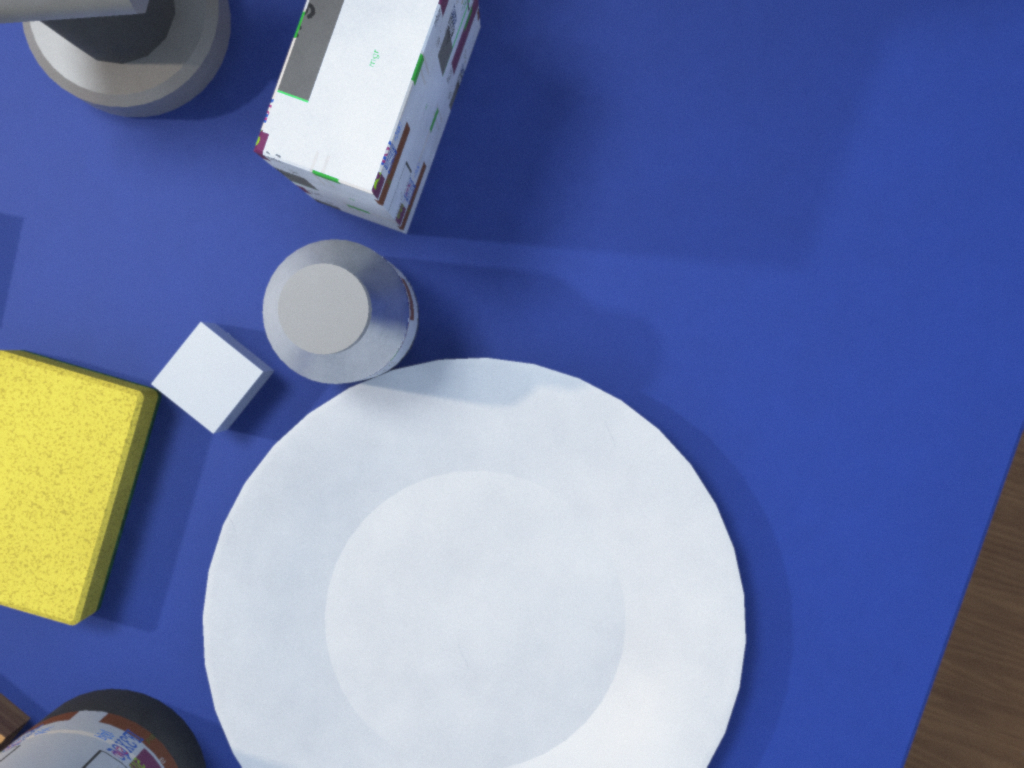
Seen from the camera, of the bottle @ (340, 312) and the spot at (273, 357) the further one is the spot at (273, 357).
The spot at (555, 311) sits 644 millimetres from the camera.
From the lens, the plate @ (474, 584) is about 642 millimetres away.
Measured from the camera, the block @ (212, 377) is 613 millimetres away.
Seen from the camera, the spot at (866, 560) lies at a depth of 647 millimetres.
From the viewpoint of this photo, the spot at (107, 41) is 568 millimetres away.
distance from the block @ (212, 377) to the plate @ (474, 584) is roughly 134 millimetres
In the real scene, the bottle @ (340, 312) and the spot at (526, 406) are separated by 125 millimetres, point to point.
